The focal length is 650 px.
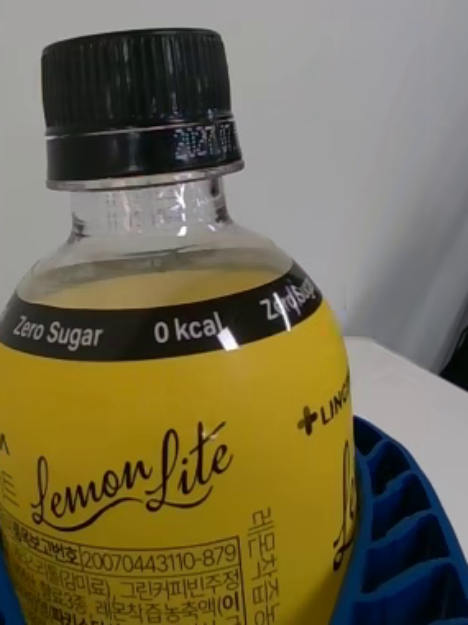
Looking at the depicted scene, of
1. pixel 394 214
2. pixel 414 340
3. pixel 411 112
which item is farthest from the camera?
pixel 414 340

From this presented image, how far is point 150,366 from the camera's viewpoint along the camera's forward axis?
89mm

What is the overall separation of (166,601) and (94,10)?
25.8 centimetres

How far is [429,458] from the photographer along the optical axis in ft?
2.466

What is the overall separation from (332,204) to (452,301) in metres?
0.802

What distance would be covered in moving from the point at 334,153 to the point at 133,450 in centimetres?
51.0

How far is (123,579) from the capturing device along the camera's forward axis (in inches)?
3.77

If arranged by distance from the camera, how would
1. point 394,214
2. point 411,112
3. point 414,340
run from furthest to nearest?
point 414,340 → point 394,214 → point 411,112

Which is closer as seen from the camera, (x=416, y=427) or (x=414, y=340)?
(x=416, y=427)

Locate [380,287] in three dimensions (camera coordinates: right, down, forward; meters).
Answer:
(0.192, -0.035, 0.870)

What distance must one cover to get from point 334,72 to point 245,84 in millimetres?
120

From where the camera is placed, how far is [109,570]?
9.6 cm

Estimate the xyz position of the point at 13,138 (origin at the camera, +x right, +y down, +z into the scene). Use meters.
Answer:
(-0.098, -0.078, 0.275)

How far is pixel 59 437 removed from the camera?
3.60 inches

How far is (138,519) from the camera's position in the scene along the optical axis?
0.304ft

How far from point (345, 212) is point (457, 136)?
289mm

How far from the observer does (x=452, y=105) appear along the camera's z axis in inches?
30.12

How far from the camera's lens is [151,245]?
0.329 ft

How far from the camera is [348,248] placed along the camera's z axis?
0.705 meters

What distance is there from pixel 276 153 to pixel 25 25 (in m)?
0.261

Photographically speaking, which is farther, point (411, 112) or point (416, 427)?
point (416, 427)

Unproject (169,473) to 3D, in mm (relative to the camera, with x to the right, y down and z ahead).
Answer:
(-9, 22, 91)
